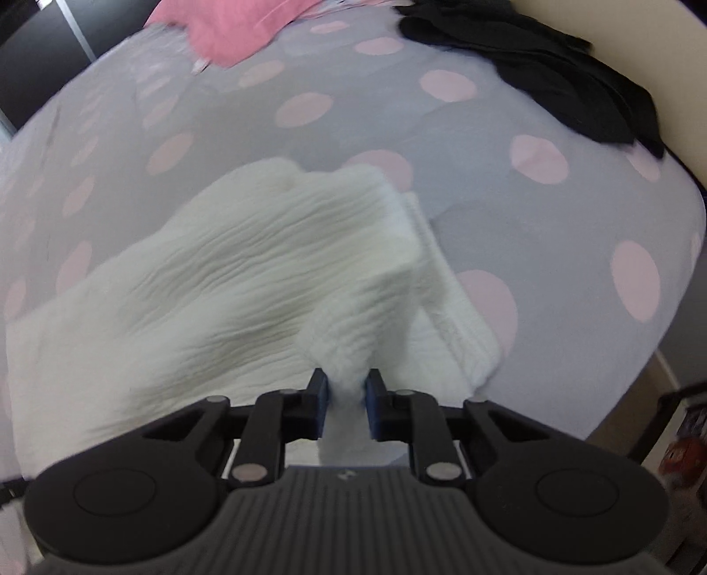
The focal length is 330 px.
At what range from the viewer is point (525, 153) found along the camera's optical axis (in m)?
0.267

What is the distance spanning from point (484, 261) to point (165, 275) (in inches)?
8.39

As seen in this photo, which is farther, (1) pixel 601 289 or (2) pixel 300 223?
(1) pixel 601 289

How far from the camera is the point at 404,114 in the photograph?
0.306 m

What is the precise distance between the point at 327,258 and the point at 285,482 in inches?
4.92

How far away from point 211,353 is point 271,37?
56.7 centimetres

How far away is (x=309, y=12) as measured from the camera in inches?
18.58

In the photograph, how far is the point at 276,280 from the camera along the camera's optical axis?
0.165m

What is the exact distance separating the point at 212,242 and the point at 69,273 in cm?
27.7

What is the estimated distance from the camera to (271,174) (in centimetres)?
23.6

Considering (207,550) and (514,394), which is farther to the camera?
(514,394)

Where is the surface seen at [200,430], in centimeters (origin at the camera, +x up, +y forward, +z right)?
(-3.3, 7.1, -3.6)

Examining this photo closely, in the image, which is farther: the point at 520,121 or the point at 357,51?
the point at 357,51

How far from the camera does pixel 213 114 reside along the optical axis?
0.359 metres

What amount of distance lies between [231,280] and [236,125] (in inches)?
10.41

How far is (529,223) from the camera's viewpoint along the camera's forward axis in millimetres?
236

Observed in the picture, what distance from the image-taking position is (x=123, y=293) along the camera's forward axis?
179 millimetres

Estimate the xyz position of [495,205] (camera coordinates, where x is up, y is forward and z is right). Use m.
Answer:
(0.074, 0.246, 0.120)

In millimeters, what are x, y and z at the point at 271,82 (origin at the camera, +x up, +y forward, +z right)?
(289, 374, -103)

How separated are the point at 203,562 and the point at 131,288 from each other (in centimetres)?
18.8

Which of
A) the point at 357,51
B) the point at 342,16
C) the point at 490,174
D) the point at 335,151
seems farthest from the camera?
the point at 342,16

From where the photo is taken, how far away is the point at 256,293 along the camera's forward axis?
16.4 cm

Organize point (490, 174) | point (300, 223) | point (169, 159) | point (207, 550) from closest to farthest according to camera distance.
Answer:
point (207, 550)
point (300, 223)
point (490, 174)
point (169, 159)
